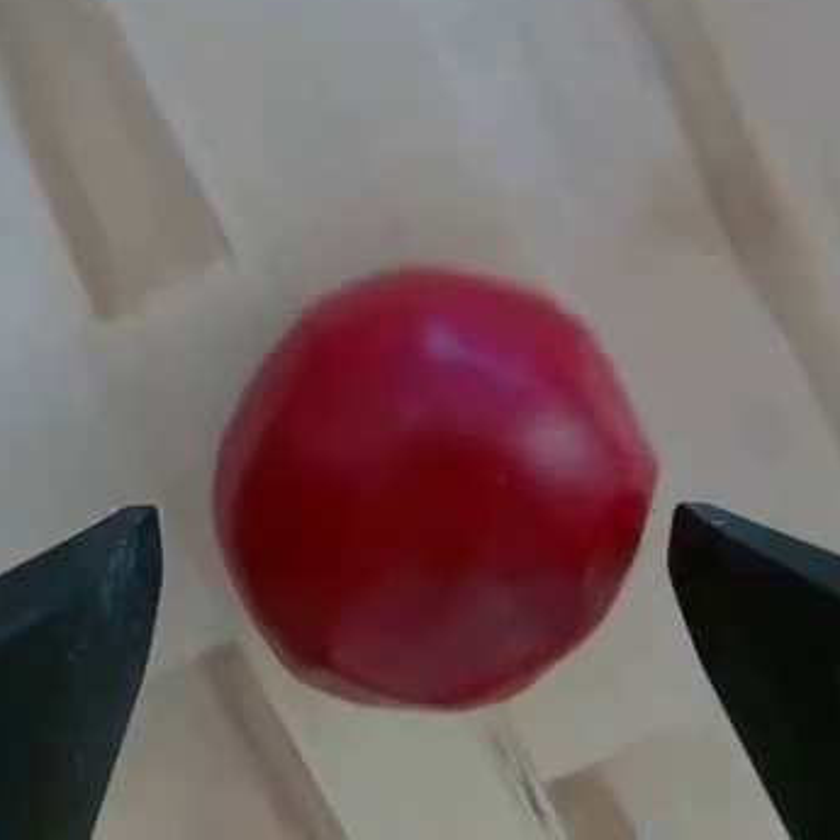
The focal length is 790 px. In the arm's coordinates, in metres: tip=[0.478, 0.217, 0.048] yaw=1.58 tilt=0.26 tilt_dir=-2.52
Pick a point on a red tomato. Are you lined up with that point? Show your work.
Red tomato: pixel (434, 463)
Spot straight below the gripper: (431, 539)
Error right in the image ≈ 0.001 m
Error up in the image ≈ 0.013 m
Image right, in the arm's axes = (cos(yaw), sin(yaw)) = (cos(1.58), sin(1.58)) = (-0.009, 1.000)
Image up, in the arm's axes = (-sin(yaw), cos(yaw)) = (-1.000, -0.009)
Move = error right × image right + error up × image up = 0.001 × (-0.009, 1.000) + 0.013 × (-1.000, -0.009) = (-0.013, 0.001) m
Target = tip + move = (0.478, 0.217) + (-0.013, 0.001) = (0.465, 0.218) m
Distance to move = √((-0.013)² + 0.001²) = 0.013 m
Lined up (within 0.02 m)? 0.013 < 0.02, so yes
